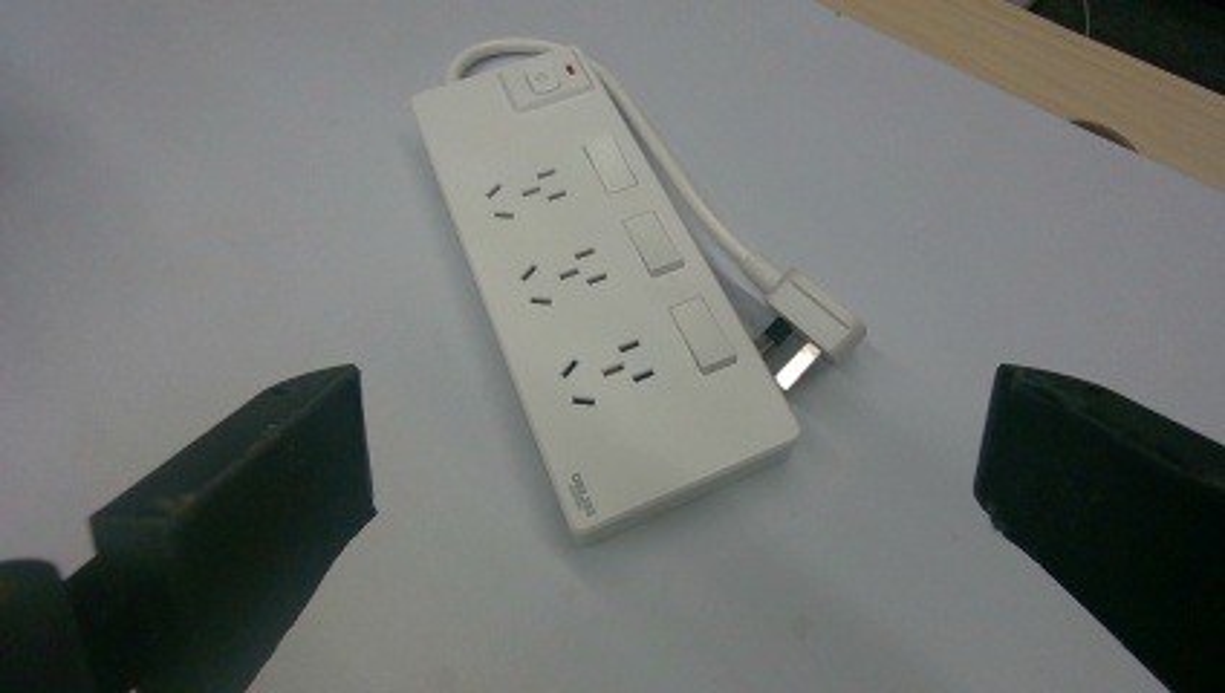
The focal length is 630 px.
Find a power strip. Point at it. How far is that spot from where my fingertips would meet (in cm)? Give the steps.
Where the fingertips would meet: at (661, 382), depth: about 11.2 cm
Power strip: at (651, 399), depth: about 22.2 cm
Ahead = object depth - fingertip depth = 22.2 - 11.2 = 11.0 cm
Right of the fingertips: about 0.5 cm
Down from the fingertips: about 1.3 cm
Straight-line distance = sqrt(ahead^2 + right^2 + down^2) = sqrt(11.0^2 + 0.5^2 + 1.3^2) = 11.1 cm
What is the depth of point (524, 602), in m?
0.217
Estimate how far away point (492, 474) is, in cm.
23.7
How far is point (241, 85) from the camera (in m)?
0.334
